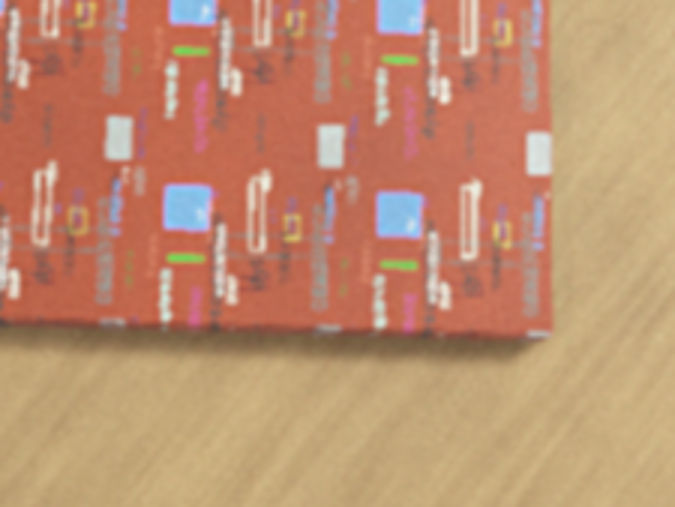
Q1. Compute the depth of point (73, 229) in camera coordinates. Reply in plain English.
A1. It's 38.9 centimetres away.

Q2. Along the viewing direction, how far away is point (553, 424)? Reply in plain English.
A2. Looks like 41.0 centimetres.

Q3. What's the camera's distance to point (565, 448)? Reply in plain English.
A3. It's about 40.9 centimetres away.

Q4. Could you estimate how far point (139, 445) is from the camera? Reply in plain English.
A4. I'd estimate 39.2 centimetres.

